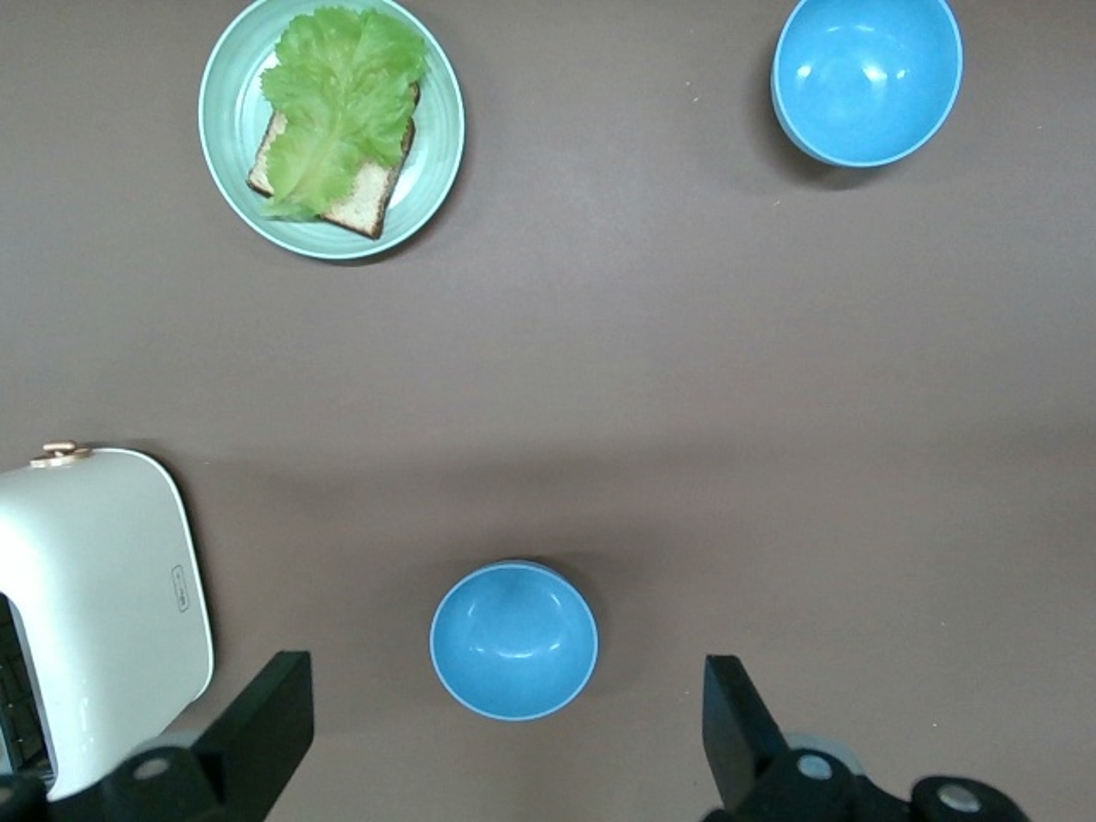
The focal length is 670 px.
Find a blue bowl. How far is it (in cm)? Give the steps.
Pixel: (516, 629)
Endpoints: (448, 691), (577, 594)
Size in the image = √((577 - 448)² + (691 - 594)²) = 161 px
Real size ≈ 13.2 cm
Depth = focal length · real size / size in the image = 670 · 13.2 / 161 = 54.9 cm
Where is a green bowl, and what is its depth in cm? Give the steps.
Pixel: (233, 110)
Endpoints: (199, 130), (463, 130)
Size in the image = 463 - 199 = 264 px
Real size ≈ 19.9 cm
Depth = focal length · real size / size in the image = 670 · 19.9 / 264 = 50.5 cm
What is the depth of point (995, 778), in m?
0.61
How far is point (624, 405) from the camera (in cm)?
55.4
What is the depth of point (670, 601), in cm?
58.1
